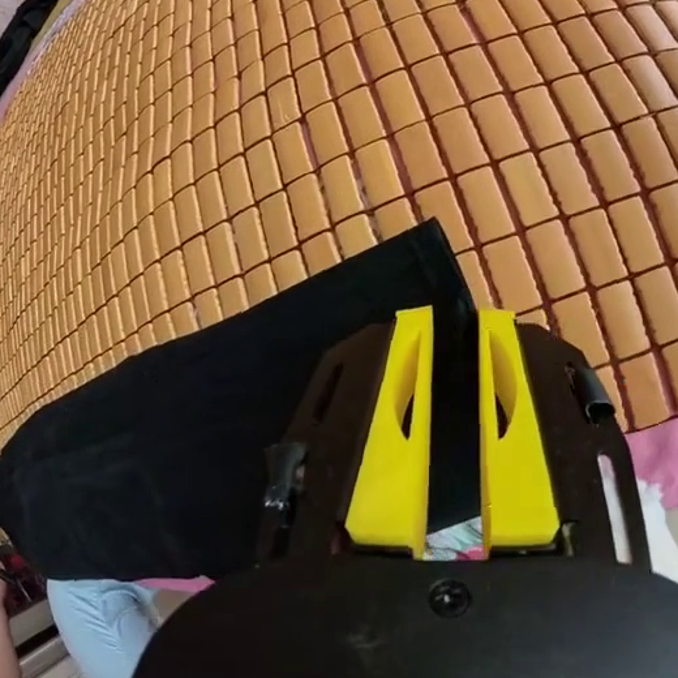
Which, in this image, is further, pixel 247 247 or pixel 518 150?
pixel 247 247

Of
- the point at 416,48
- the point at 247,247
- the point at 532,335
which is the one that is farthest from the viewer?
the point at 247,247

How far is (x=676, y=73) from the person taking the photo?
0.099 metres

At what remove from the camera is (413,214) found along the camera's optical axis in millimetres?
170

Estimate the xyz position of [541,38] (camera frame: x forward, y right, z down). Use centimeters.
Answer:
(13.2, 9.5, -16.1)

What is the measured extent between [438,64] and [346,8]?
91mm

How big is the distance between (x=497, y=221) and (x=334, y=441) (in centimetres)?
12.9

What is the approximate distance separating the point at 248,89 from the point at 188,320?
0.156 meters

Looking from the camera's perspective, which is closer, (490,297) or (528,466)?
(528,466)

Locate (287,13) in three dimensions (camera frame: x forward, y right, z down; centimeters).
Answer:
(20.3, -5.6, -22.5)

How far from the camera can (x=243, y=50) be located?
8.71 inches

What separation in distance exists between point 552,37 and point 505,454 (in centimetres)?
20.7

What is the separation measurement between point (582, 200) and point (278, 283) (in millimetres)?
165

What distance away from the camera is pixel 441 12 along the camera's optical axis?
0.154 metres

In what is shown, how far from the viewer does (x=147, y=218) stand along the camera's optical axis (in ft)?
0.845

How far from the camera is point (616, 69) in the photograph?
0.378 feet

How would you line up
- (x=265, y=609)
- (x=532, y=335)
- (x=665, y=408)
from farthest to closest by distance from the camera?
(x=665, y=408)
(x=532, y=335)
(x=265, y=609)

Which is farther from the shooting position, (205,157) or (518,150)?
(205,157)

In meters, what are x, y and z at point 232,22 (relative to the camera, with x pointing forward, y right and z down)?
(0.229, -0.106, -0.242)

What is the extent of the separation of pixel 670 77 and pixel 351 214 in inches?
7.42

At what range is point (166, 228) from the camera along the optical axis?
0.813ft

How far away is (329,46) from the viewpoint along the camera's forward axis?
0.186 meters

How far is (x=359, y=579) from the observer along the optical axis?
5.1 cm
